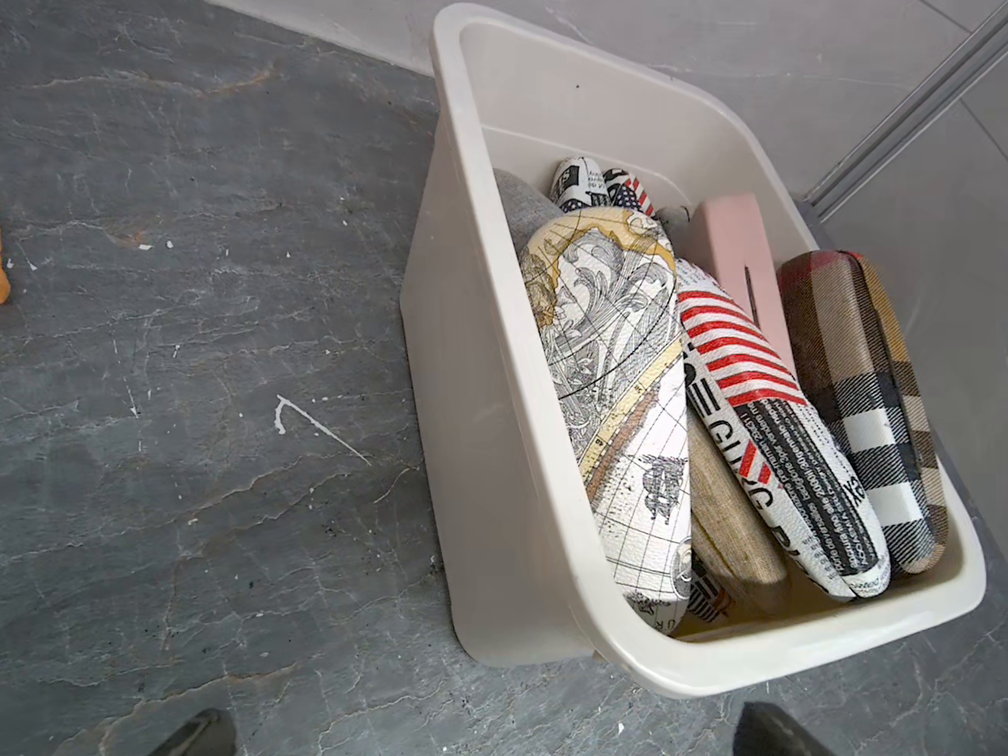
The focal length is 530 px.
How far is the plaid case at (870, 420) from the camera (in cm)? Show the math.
Physical size ≈ 15.1 cm
Edge pixels: (818, 252), (917, 572)
Size in pixels = sqrt((917 - 818)^2 + (572 - 252)^2) = 335 px
Depth = focal length * physical size / size in pixels = 530 * 15.1 / 335 = 23.9 cm
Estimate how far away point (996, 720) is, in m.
0.459
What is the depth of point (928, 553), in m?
0.229
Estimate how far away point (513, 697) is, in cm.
30.8
